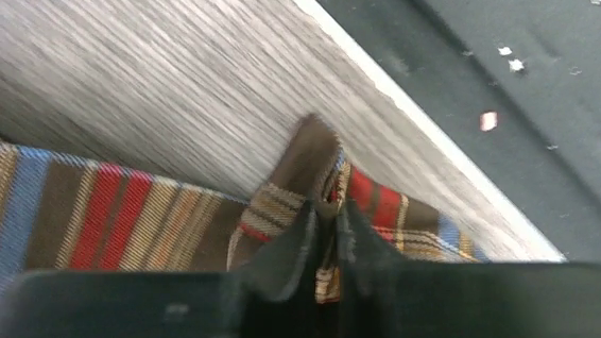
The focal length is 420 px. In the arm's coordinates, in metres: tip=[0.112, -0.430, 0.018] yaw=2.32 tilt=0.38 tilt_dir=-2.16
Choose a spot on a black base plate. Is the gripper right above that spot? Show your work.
Black base plate: at (531, 106)
Going straight down, the gripper lands at: (332, 196)
Offset right in the picture ~ 0.063 m
Offset up in the picture ~ 0.037 m
Picture right, in the arm's axes = (cos(yaw), sin(yaw)) = (cos(2.32), sin(2.32)) = (-0.681, 0.732)
Picture up, in the arm's axes = (-sin(yaw), cos(yaw)) = (-0.732, -0.681)
Move = offset right * picture right + offset up * picture up = 0.063 * (-0.681, 0.732) + 0.037 * (-0.732, -0.681) = (-0.070, 0.021) m
Goal = tip + move = (0.112, -0.430) + (-0.070, 0.021) = (0.042, -0.409) m
Length of the move = sqrt((-0.070)**2 + 0.021**2) = 0.073 m
Lined up (within 0.02 m)? 0.073 >= 0.02, so no
